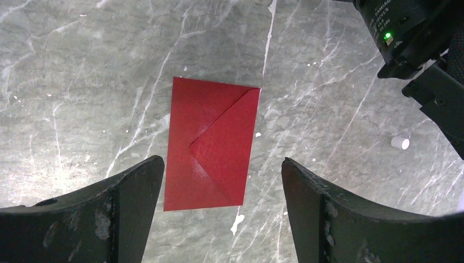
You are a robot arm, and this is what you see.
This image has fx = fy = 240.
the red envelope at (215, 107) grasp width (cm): 10.9
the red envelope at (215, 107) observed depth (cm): 29.2
